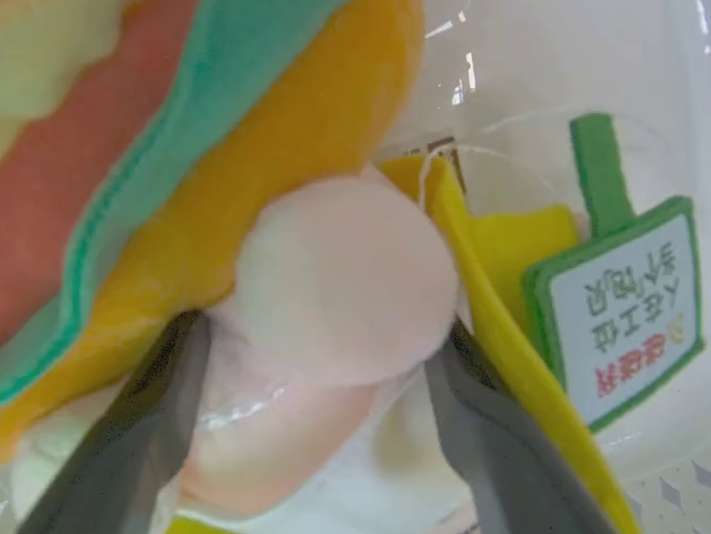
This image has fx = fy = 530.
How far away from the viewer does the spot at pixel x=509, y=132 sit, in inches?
5.7

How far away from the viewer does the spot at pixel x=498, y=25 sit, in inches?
5.3

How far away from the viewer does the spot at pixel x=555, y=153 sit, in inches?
5.7

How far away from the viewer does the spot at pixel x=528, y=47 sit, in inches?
5.3

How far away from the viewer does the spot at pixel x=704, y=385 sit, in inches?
6.2

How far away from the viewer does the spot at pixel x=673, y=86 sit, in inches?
5.3

